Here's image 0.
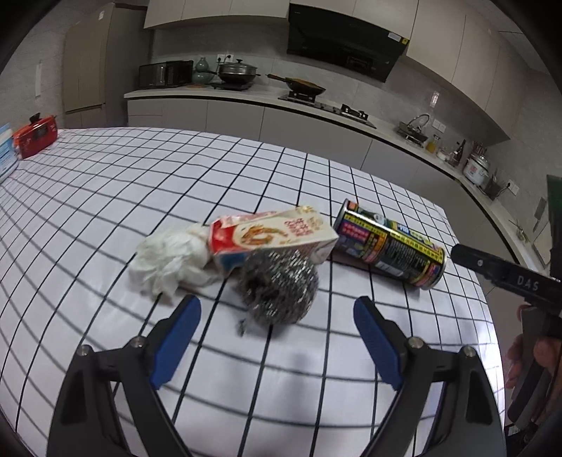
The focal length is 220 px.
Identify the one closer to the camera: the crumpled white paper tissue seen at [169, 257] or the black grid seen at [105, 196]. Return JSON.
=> {"answer": "crumpled white paper tissue"}
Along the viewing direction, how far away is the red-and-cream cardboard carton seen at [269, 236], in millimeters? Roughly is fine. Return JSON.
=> {"answer_mm": 177}
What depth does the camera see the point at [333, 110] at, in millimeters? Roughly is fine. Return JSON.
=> {"answer_mm": 1315}
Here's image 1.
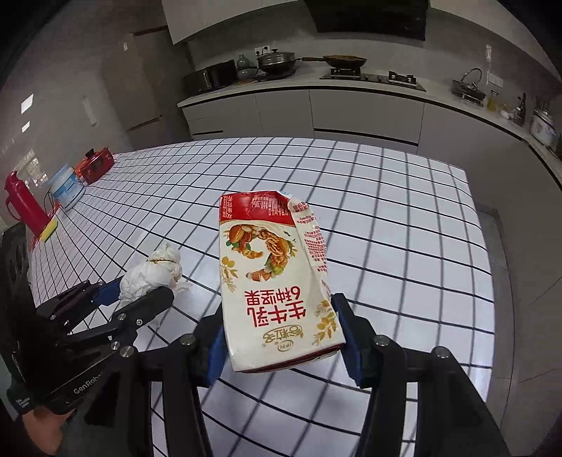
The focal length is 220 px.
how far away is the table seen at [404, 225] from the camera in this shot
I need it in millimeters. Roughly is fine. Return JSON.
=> {"answer_mm": 234}
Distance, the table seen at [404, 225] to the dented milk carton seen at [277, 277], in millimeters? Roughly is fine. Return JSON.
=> {"answer_mm": 204}
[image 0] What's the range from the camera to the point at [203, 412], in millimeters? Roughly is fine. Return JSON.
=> {"answer_mm": 98}
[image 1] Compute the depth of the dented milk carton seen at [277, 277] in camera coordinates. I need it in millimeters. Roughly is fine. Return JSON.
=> {"answer_mm": 101}
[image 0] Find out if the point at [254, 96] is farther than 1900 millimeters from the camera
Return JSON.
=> {"answer": false}
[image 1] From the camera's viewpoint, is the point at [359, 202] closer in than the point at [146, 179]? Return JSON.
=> {"answer": true}
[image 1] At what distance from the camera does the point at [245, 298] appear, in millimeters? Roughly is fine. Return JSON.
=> {"answer_mm": 94}
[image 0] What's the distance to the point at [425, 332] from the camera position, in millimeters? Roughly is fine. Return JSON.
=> {"answer_mm": 165}
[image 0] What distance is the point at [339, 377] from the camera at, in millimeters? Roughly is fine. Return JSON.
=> {"answer_mm": 131}
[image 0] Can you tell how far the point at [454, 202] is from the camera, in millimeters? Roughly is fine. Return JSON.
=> {"answer_mm": 1262}
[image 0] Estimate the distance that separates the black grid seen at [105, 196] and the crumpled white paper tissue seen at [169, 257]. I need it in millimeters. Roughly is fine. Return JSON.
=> {"answer_mm": 186}
